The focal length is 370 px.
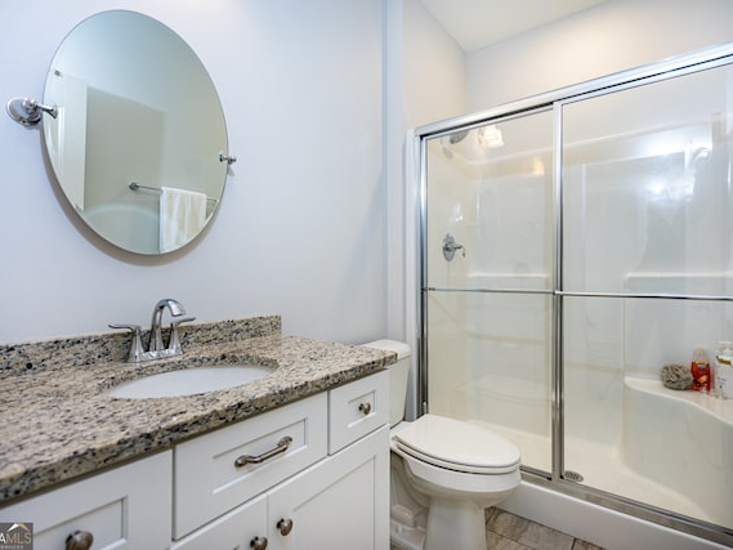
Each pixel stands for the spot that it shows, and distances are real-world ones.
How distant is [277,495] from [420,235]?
143 centimetres

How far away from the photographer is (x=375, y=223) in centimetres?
188

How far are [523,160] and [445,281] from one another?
34.5 inches

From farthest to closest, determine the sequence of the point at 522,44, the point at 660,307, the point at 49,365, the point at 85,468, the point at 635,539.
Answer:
the point at 522,44
the point at 660,307
the point at 635,539
the point at 49,365
the point at 85,468

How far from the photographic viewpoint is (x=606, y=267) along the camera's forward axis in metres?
2.05

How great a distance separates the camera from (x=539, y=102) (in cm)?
162

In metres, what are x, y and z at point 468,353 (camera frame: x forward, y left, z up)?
(2.29, -0.62, -0.48)

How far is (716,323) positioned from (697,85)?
107cm

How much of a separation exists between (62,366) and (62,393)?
0.70 feet

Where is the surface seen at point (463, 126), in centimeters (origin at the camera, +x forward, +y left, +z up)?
(183, -47, 72)

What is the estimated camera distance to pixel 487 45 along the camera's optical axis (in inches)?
99.2

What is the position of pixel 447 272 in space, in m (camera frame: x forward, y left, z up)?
(2.07, -0.45, 0.01)

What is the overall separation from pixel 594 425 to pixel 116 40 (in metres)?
2.60

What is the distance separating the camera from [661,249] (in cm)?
189

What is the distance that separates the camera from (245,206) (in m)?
1.29

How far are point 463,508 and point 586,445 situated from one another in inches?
40.8

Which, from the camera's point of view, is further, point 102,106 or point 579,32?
point 579,32

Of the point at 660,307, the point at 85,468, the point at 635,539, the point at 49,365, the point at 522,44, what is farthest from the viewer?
the point at 522,44

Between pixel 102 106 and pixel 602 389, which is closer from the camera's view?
pixel 102 106

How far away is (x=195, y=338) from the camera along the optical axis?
1.12 m

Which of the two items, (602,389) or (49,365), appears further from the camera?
(602,389)

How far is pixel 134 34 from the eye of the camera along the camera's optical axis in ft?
3.34

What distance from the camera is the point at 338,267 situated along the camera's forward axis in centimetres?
166
